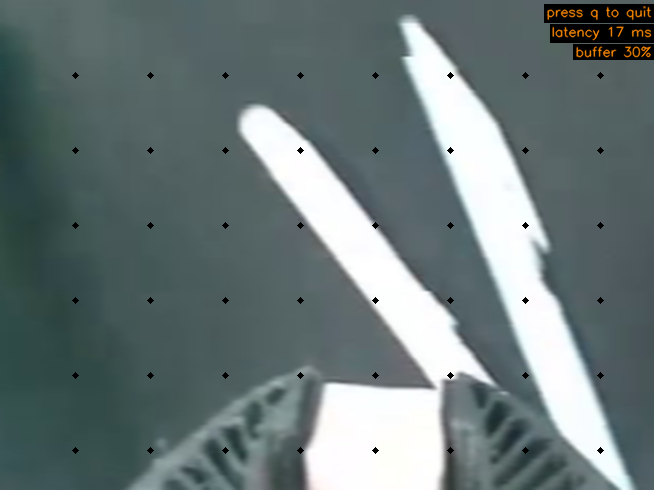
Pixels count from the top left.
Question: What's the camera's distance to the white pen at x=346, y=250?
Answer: 10.6 in

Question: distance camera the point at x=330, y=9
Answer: 11.4 in

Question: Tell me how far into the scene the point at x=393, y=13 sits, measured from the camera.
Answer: 11.3 in

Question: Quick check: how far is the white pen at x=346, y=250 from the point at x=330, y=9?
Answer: 3.0 in

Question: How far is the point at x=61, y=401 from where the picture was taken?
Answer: 10.7 in

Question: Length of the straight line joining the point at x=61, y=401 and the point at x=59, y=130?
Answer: 3.1 in

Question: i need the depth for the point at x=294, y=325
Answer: 10.6 in

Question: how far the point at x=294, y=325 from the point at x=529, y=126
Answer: 3.5 in

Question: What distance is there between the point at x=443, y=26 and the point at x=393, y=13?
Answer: 0.6 in

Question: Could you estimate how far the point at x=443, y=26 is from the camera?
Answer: 11.3 in

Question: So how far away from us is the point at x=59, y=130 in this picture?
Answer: 11.4 in

